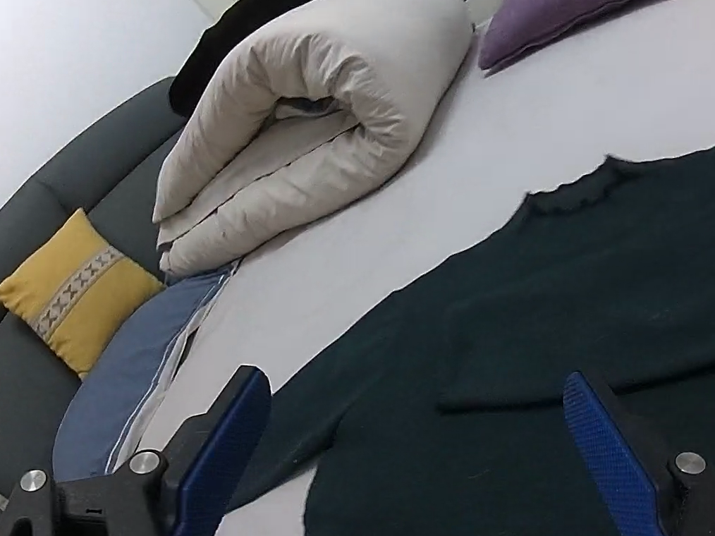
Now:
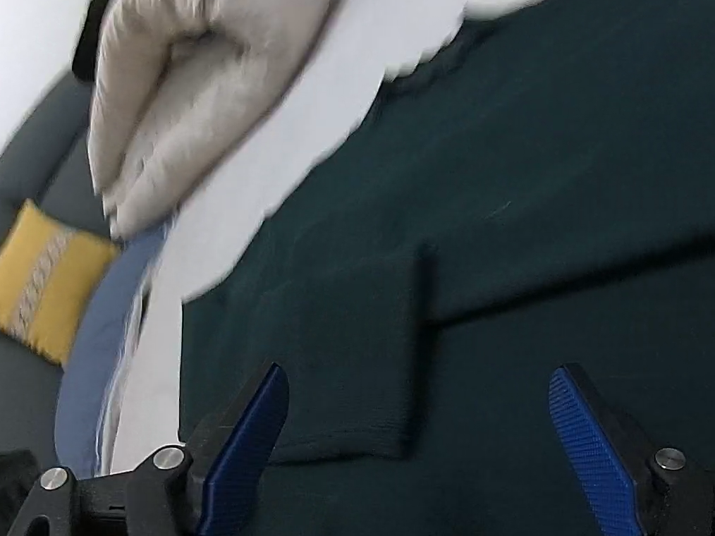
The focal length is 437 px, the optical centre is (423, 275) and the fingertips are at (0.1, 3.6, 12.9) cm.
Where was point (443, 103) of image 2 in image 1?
[589, 227]
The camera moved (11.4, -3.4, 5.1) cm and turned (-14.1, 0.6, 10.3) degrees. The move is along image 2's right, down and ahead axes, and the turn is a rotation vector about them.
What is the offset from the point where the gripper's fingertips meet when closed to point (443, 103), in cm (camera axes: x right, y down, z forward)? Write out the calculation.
Same point in image 1: (589, 227)
Lens distortion: too large to triangulate
Estimated depth ≈ 29.0 cm
Right of the camera ≈ 1.5 cm
Down from the camera ≈ -12.1 cm
From the fingertips = (right, down, depth) - fingertips = (1.5, -12.1, 29.0) - (0.1, 3.6, 12.9) = (1.4, -15.7, 16.1) cm
Between the fingers? no
